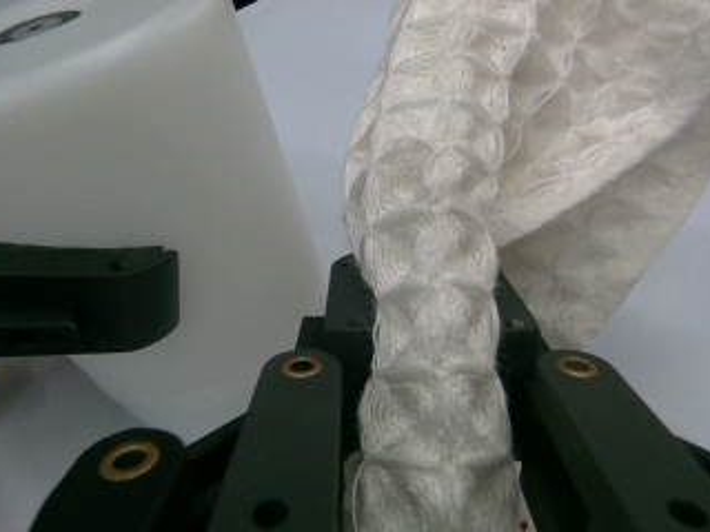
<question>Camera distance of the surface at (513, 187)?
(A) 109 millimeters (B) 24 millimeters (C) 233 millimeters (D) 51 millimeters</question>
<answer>A</answer>
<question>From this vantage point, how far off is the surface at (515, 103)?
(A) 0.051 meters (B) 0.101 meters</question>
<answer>B</answer>
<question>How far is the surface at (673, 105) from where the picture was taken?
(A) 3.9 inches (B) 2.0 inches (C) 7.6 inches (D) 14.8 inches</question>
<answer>A</answer>
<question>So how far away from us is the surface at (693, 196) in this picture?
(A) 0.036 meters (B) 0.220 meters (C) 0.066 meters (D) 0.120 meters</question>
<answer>D</answer>
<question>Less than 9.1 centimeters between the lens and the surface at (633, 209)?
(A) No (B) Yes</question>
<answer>A</answer>
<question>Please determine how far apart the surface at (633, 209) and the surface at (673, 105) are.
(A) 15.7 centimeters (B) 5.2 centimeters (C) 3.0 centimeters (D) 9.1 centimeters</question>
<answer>C</answer>
